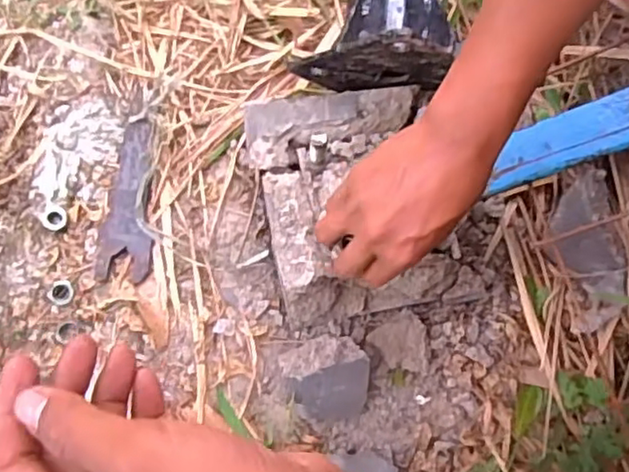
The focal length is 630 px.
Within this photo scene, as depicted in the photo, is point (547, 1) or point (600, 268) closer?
point (547, 1)

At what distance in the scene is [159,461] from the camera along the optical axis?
8.26 inches

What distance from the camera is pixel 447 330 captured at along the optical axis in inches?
26.22

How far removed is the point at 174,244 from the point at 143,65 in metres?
0.212

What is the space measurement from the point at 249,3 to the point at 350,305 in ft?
1.193

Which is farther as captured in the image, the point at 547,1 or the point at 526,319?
the point at 526,319

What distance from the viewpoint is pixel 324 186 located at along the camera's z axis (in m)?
0.604

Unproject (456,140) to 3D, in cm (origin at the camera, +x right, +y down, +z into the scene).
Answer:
(9.4, -6.3, 41.5)

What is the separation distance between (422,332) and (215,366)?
8.58 inches

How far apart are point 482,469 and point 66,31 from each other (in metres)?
0.647

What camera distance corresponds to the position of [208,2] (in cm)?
73.1

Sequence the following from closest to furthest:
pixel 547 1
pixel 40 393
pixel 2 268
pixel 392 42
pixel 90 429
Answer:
pixel 90 429, pixel 40 393, pixel 547 1, pixel 392 42, pixel 2 268

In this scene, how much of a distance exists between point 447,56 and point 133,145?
34.5cm

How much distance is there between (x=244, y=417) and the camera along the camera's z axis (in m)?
0.648

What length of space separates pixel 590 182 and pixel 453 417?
278mm

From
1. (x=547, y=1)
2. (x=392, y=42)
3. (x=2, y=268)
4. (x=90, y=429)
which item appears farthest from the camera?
(x=2, y=268)

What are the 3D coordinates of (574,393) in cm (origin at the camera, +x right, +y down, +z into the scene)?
(25.9, 15.7, 62.6)

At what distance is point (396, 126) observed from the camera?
614 millimetres

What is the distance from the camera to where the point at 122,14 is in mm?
711

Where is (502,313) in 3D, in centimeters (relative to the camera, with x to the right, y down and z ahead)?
(20.2, 8.3, 67.2)

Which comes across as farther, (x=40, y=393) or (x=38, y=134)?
(x=38, y=134)

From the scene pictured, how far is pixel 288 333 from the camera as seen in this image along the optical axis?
26.06 inches

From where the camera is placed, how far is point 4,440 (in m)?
0.246
